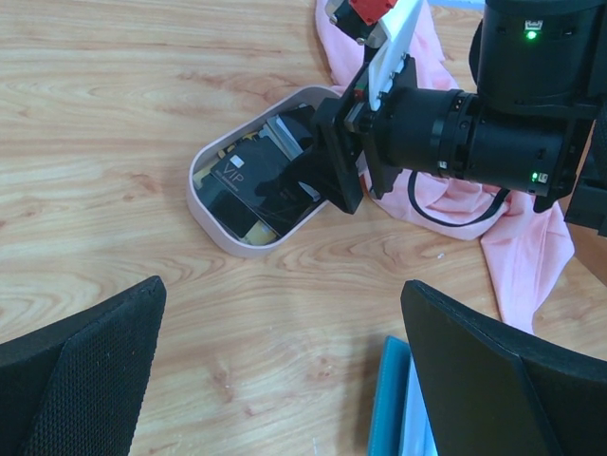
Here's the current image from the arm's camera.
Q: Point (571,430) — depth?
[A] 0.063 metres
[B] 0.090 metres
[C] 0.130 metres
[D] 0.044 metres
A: [A]
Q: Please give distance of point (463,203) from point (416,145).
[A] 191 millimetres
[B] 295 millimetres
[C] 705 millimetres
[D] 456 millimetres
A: [A]
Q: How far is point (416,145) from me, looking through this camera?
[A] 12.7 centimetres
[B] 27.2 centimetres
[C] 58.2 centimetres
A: [B]
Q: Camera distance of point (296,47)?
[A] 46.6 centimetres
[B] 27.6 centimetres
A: [A]
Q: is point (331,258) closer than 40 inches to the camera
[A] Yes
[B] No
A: [A]
